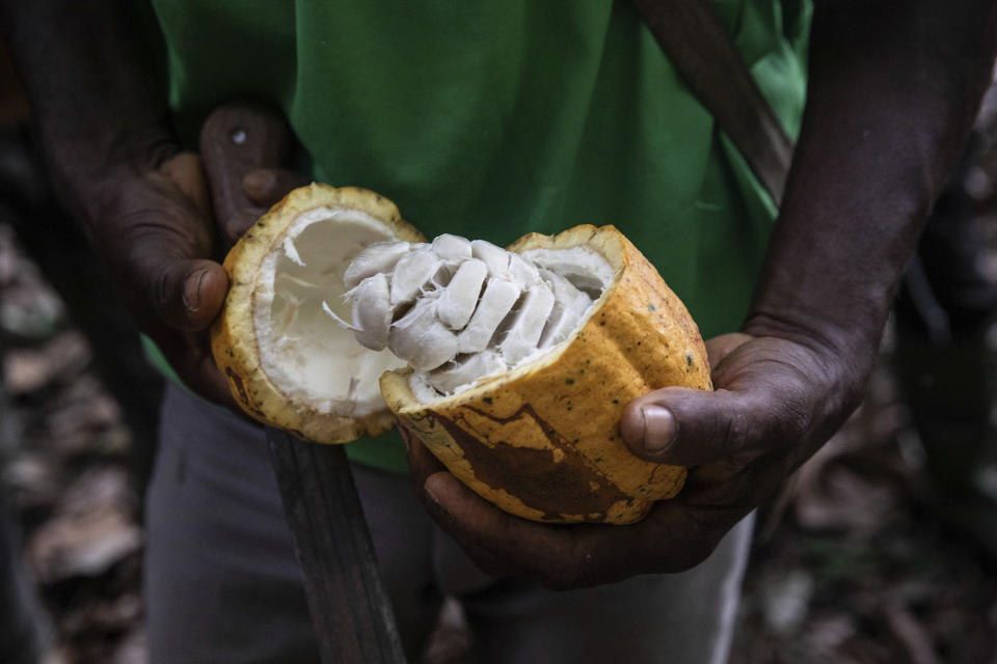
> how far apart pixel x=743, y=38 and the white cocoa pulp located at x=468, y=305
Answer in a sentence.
Measured in 3D, the distance from pixel x=743, y=38 to the white cocoa pulp located at x=468, y=305 is 0.195 m.
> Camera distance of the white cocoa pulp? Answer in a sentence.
From the look of it, the white cocoa pulp is 0.465 m from the camera.
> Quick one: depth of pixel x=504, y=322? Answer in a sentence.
Pixel x=504, y=322 has a depth from the camera of 0.471 m.
